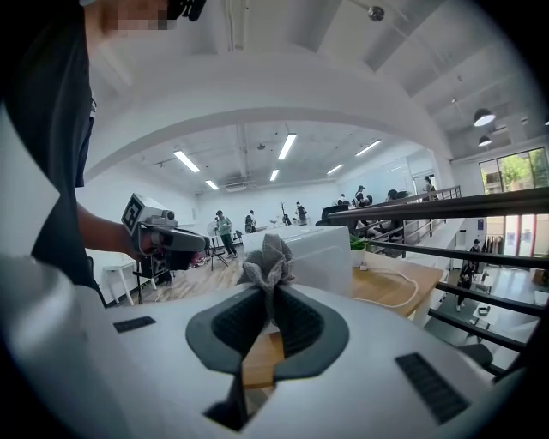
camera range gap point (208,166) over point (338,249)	4.09m
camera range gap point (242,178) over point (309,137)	1.94m
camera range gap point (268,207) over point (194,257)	5.68m
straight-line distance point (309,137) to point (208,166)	3.81m
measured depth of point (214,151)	3.62m
